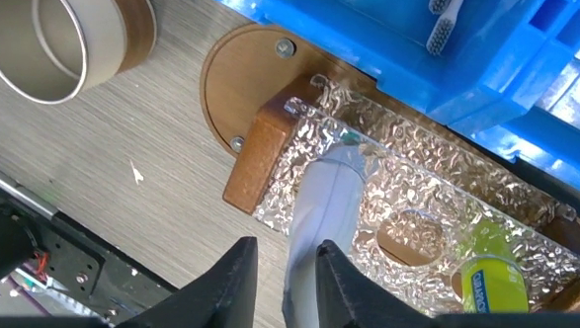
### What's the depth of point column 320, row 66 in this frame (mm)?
around 263 mm

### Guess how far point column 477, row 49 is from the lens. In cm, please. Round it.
around 19 cm

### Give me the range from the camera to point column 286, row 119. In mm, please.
around 204 mm

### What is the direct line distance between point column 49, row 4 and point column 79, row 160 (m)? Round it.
around 0.15 m

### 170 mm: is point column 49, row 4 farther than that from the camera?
yes

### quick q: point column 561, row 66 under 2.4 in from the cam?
no

